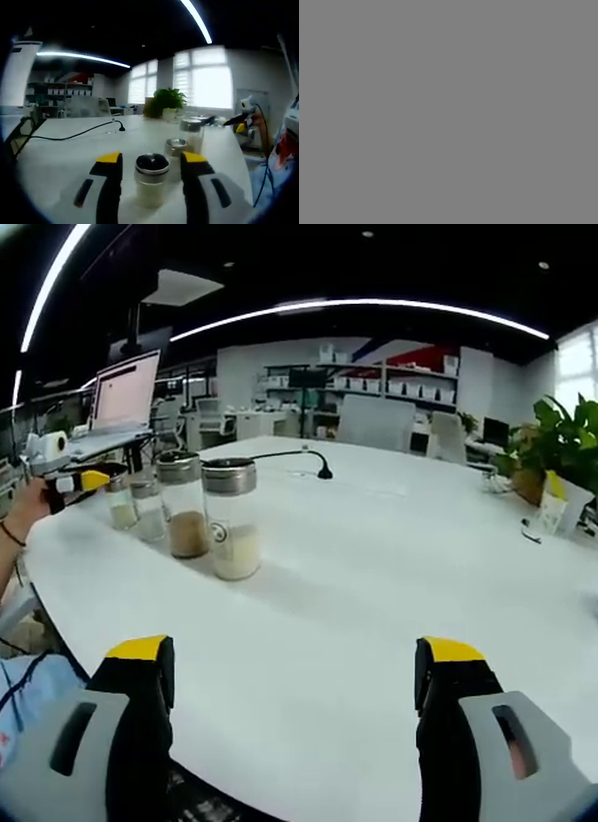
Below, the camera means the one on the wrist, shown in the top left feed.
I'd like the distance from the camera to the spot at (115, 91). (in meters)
~5.450 m
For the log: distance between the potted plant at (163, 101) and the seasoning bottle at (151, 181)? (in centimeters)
~100.4 cm
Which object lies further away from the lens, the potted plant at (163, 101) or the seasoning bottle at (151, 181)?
the potted plant
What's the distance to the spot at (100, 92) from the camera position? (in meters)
~4.616 m
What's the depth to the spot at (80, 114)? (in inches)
~42.6 in
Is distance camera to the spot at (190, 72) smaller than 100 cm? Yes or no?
no
